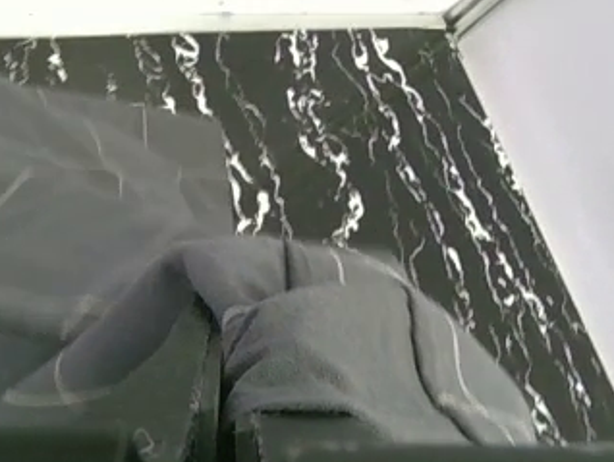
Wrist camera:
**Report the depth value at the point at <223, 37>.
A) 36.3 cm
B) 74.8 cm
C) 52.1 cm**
B

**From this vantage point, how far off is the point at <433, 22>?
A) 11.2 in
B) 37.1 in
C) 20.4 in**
B

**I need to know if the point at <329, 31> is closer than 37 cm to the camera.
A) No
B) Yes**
A

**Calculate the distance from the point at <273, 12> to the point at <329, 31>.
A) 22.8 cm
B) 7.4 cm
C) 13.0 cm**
B

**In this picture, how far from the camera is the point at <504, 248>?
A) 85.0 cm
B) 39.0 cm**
A

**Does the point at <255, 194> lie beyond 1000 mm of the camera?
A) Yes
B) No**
B

